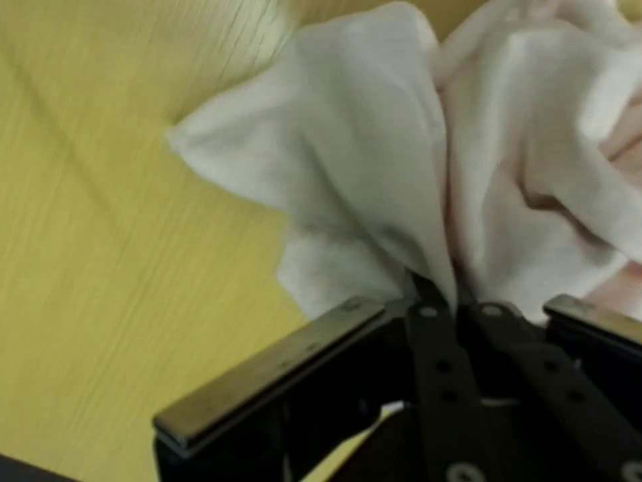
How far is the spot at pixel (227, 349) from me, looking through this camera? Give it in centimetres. 36.1cm
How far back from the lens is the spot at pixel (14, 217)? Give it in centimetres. 32.3cm
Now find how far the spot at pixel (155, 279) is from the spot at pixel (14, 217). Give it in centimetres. 9.3cm
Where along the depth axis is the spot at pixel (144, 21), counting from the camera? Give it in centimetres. 26.4cm
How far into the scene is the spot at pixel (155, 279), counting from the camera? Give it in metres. 0.338m
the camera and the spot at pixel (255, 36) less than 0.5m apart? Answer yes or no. yes
